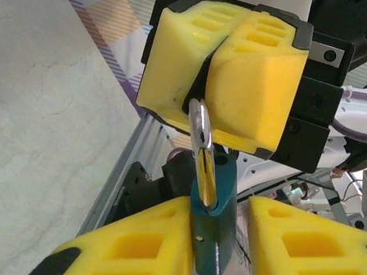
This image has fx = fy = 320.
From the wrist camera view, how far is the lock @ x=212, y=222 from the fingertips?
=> My estimate: 1.7 cm.
